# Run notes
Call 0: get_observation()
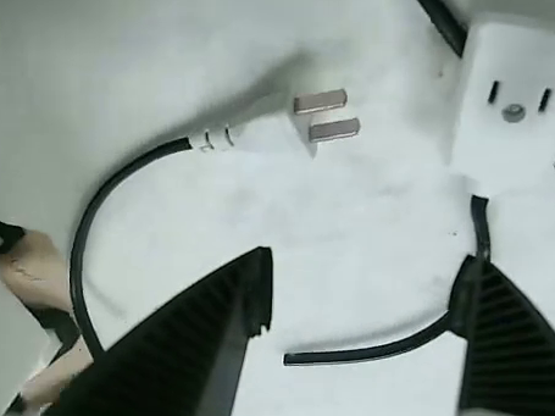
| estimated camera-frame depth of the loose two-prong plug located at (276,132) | 17 centimeters |
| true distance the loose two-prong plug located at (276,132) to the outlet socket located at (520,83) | 7 centimeters |
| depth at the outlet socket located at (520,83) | 14 centimeters |
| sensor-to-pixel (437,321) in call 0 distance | 21 centimeters |
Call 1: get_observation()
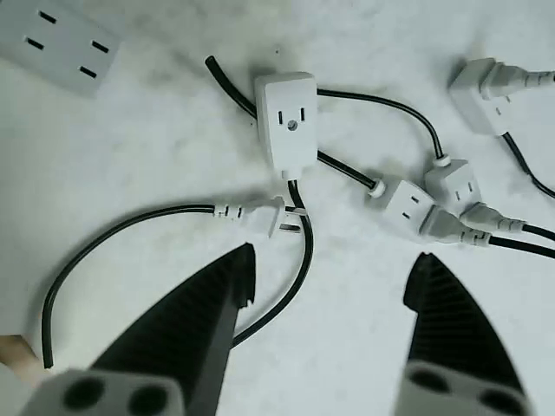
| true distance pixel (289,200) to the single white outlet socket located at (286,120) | 5 centimeters |
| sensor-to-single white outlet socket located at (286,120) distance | 20 centimeters |
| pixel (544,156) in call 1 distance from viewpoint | 33 centimeters |
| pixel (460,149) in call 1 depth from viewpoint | 29 centimeters |
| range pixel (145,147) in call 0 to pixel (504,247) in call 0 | 13 centimeters |
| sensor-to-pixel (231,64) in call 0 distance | 17 centimeters |
